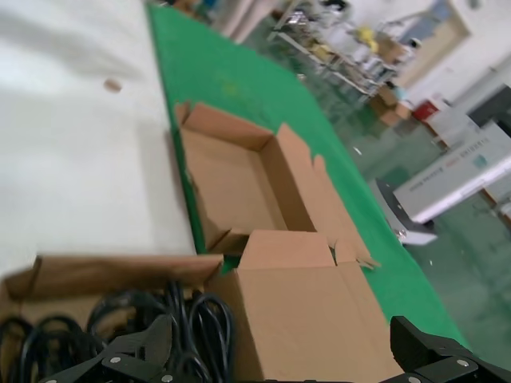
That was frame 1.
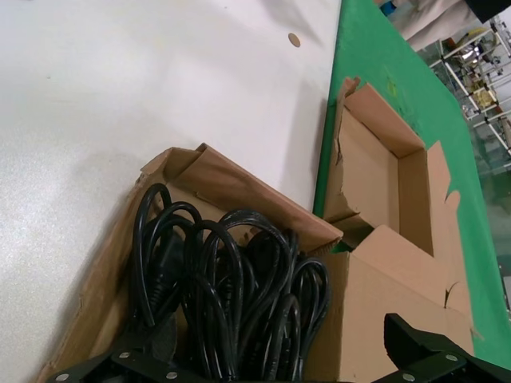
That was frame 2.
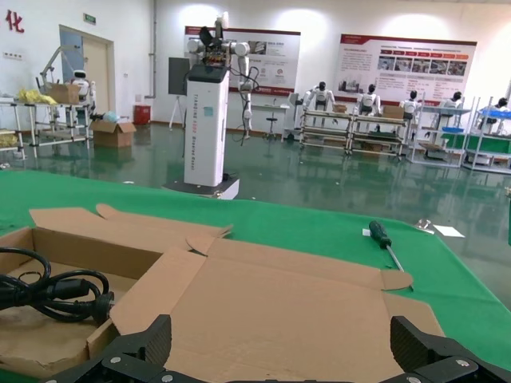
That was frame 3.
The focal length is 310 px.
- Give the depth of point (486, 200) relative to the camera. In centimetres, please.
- about 395.2 centimetres
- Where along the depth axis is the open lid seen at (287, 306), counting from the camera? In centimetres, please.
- about 38.6 centimetres
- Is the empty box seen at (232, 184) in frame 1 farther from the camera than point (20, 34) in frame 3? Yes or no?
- no
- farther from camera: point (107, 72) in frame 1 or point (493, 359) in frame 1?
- point (493, 359) in frame 1
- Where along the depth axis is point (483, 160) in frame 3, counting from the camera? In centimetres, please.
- about 546.0 centimetres
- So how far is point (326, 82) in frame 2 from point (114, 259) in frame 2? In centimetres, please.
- about 43.9 centimetres
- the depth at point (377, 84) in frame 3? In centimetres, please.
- about 611.6 centimetres
